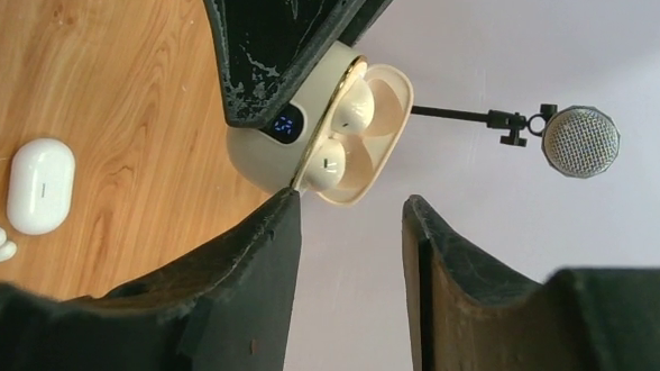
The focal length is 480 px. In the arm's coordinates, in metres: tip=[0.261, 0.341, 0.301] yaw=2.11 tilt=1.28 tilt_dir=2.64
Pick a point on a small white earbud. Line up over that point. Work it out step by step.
Small white earbud: pixel (351, 117)
Going straight down, the gripper lands at: (324, 197)
Offset right in the image ≈ 0.002 m
Offset up in the image ≈ 0.027 m
Image right, in the arm's axes = (cos(yaw), sin(yaw)) = (cos(2.11), sin(2.11)) = (-0.513, 0.858)
Image up, in the arm's axes = (-sin(yaw), cos(yaw)) = (-0.858, -0.513)
Move = offset right × image right + offset up × image up = 0.002 × (-0.513, 0.858) + 0.027 × (-0.858, -0.513) = (-0.024, -0.012) m
Goal = tip + move = (0.261, 0.341) + (-0.024, -0.012) = (0.237, 0.329) m
Distance to move = √((-0.024)² + (-0.012)²) = 0.027 m
Lined up already (within 0.02 m)? 0.027 ≥ 0.02, so no
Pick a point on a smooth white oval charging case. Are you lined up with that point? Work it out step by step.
Smooth white oval charging case: pixel (45, 162)
Going straight down, the gripper lands at: (324, 197)
Offset right in the image ≈ 0.084 m, ignoring height (the point only appears left of the landing spot because of the viewpoint)
Offset up in the image ≈ -0.056 m, ignoring height (the point only appears above the landing spot because of the viewpoint)
Image right, in the arm's axes = (cos(yaw), sin(yaw)) = (cos(2.11), sin(2.11)) = (-0.513, 0.858)
Image up, in the arm's axes = (-sin(yaw), cos(yaw)) = (-0.858, -0.513)
Move = offset right × image right + offset up × image up = 0.084 × (-0.513, 0.858) + (-0.056) × (-0.858, -0.513) = (0.005, 0.101) m
Goal = tip + move = (0.261, 0.341) + (0.005, 0.101) = (0.266, 0.442) m
Distance to move = √(0.005² + 0.101²) = 0.101 m
Lined up (within 0.02 m)? 0.101 ≥ 0.02, so no
